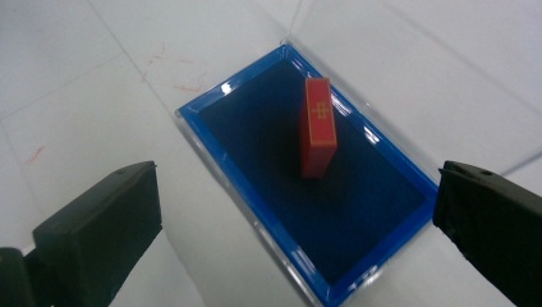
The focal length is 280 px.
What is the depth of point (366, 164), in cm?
14.8
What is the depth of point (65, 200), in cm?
16.1
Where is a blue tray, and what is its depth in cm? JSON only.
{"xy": [335, 221], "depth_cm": 13.7}
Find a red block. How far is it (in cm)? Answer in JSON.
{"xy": [317, 123], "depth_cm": 11.0}
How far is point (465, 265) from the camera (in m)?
0.142
